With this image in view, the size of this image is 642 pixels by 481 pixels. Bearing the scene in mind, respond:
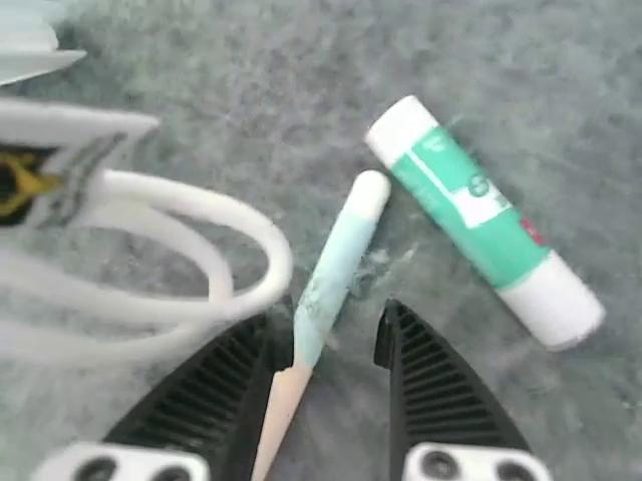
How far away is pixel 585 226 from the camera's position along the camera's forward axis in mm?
142

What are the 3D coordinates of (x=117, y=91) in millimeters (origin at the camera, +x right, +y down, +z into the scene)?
(-79, -55, 168)

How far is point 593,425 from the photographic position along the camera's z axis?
5.48 inches

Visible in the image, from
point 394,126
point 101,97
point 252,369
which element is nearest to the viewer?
point 252,369

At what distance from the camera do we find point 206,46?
0.540 feet

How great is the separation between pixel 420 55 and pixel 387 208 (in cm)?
5.3

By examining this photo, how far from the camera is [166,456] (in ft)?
0.25

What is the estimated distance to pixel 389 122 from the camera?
13.8 cm

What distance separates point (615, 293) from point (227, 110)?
141 millimetres

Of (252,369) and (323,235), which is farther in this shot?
(323,235)

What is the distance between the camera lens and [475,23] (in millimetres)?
151

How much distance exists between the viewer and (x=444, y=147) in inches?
5.28

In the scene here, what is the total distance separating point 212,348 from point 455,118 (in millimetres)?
105

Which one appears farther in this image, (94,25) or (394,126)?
(94,25)

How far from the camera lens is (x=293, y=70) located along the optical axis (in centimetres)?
15.9

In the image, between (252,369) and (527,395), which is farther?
(527,395)

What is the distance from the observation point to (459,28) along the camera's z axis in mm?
152

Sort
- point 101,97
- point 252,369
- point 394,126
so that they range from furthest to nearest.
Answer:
point 101,97
point 394,126
point 252,369

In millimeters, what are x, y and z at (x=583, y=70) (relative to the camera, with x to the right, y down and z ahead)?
(81, -54, 145)

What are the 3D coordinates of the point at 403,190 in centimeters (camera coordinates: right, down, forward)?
(2.5, -1.7, 15.2)

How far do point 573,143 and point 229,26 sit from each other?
0.408ft

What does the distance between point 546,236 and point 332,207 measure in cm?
6.9

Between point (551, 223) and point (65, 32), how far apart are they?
189 millimetres
